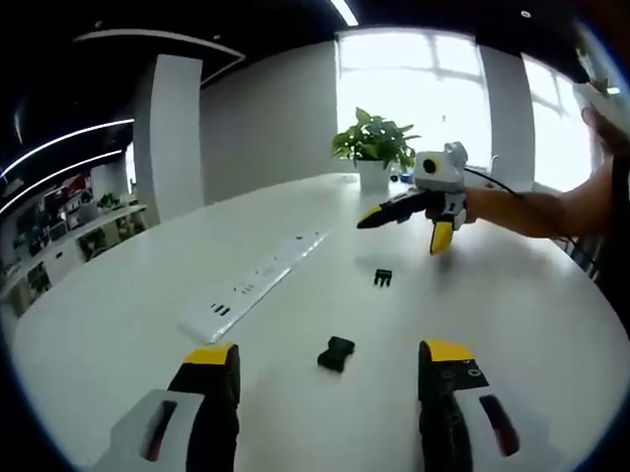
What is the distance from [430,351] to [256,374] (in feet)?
0.395

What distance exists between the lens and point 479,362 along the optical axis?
109mm

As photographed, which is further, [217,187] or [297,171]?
[217,187]

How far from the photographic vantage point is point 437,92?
164.4 cm

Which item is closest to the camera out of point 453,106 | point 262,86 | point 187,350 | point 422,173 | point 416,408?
point 416,408

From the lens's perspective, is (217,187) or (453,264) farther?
(217,187)

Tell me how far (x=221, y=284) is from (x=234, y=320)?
0.078 meters

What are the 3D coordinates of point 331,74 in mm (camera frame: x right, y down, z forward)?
(157, -1858, 1941)

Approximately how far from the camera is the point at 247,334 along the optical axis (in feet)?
0.558

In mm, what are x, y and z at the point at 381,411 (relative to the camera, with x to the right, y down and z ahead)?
(41, 109, 96)

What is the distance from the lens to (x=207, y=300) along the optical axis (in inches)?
8.58

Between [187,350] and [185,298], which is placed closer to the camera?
[187,350]

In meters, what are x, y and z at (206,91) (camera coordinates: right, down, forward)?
(-1.754, -2.337, 2.507)

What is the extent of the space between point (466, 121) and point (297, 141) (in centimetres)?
194.7

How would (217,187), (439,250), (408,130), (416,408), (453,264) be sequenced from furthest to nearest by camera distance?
1. (217,187)
2. (408,130)
3. (453,264)
4. (439,250)
5. (416,408)

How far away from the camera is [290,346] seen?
15.7 cm

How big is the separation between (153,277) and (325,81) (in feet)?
8.379

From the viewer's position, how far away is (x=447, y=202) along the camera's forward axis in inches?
10.33

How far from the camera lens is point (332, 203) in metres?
0.646

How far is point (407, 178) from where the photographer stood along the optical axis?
3.925 ft

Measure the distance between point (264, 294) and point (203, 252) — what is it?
19.7 centimetres

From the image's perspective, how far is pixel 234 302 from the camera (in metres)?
0.214

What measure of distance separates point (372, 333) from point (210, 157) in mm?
3463
